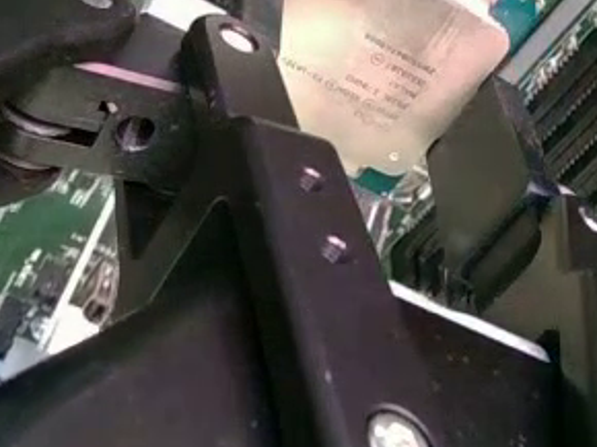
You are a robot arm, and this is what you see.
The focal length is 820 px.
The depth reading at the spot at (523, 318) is 111 millimeters.
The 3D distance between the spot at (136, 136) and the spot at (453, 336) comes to 47 millimeters.
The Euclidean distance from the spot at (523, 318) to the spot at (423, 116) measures 54 millimeters.
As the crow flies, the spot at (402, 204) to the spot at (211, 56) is 110 millimeters.
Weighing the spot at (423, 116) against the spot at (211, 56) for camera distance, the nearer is the spot at (211, 56).
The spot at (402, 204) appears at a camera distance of 204 millimeters.
